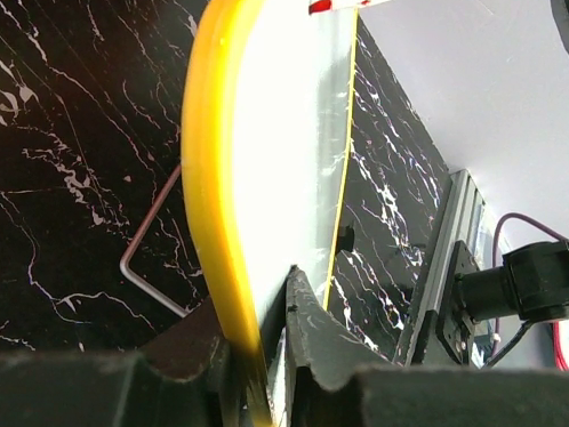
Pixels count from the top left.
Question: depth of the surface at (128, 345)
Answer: ~24.4 centimeters.

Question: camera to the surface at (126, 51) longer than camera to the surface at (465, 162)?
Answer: No.

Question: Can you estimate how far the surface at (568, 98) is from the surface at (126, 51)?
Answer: ~68.1 centimeters.

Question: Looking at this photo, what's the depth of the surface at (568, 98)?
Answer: ~70.8 centimeters.

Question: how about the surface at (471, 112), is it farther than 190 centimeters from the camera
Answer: No.

